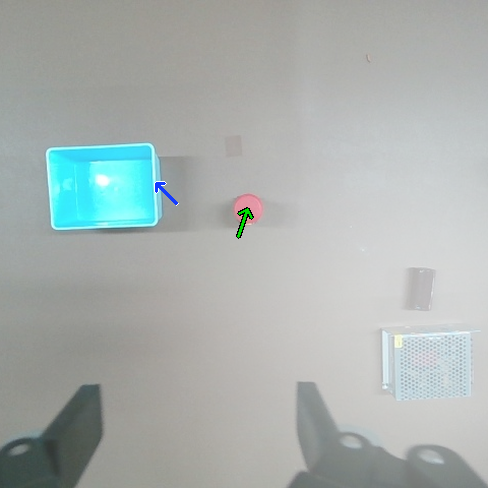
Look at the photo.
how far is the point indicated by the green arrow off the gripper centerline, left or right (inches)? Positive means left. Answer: -1.6
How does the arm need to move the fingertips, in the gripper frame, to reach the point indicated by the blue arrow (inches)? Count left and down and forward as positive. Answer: [3.2, -4.6, 14.3]
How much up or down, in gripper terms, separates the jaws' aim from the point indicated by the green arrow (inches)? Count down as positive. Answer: -3.2
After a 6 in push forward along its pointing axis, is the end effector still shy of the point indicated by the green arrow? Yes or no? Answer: yes
